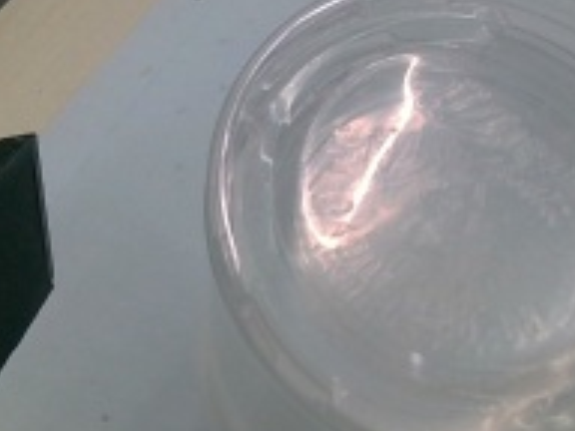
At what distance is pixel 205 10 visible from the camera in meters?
0.290

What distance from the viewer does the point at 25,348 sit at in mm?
234

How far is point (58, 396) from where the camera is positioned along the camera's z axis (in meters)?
0.229

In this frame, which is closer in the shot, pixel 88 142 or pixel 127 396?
pixel 127 396

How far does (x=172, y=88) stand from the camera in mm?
274

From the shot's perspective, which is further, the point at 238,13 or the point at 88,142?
the point at 238,13

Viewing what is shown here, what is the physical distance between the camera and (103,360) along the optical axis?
0.234 m

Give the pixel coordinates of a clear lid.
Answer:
(471, 234)

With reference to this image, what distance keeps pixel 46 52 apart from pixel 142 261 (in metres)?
0.128

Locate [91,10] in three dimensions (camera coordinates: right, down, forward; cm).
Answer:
(-9.8, -10.2, 31.4)

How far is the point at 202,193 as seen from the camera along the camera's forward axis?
25.8 cm

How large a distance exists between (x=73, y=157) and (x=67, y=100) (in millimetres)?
28

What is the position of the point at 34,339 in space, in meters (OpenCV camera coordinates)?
(-0.091, 0.044, 0.235)

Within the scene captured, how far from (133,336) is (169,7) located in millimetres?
148

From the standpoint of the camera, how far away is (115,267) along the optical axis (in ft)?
0.806

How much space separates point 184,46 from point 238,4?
33 millimetres

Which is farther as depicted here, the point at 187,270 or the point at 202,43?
the point at 202,43

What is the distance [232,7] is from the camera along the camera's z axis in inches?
11.43
